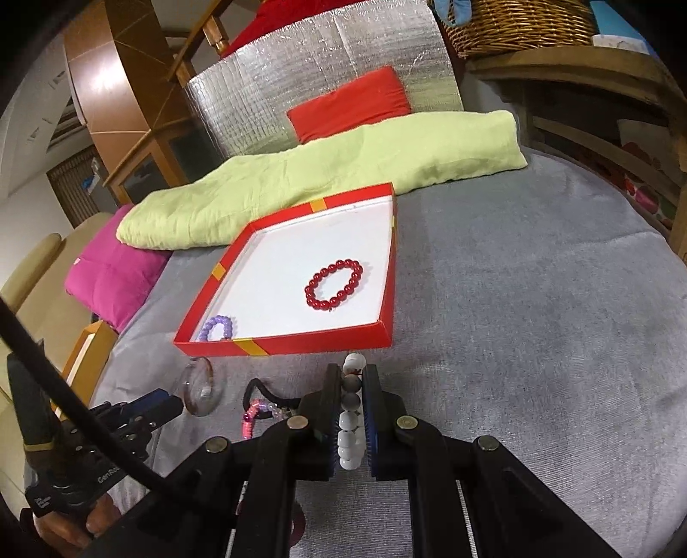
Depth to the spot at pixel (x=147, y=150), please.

About 66.6 cm

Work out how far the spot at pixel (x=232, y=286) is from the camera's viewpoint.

About 35.6 cm

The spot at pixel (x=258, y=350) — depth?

About 23.4 cm

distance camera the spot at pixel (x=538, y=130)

About 62.2 cm

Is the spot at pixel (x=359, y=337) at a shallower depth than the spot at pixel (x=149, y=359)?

Yes

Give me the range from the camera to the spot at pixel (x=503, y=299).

About 19.5 cm

